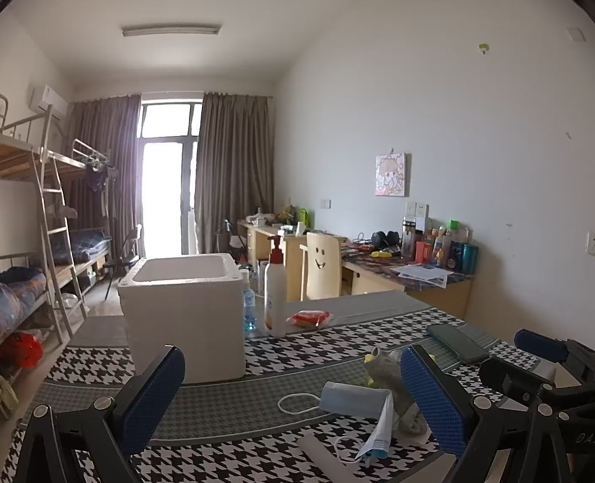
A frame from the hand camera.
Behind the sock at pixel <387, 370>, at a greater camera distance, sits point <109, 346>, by 3.4 inches.
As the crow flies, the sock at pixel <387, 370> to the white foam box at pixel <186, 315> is 10.6 inches.
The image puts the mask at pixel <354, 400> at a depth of 10.7 inches.
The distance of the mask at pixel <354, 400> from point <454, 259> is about 46.6 inches.
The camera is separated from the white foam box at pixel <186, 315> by 12.0 inches.
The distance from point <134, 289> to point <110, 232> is 143.5 inches.
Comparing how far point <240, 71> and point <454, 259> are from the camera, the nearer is point <454, 259>.
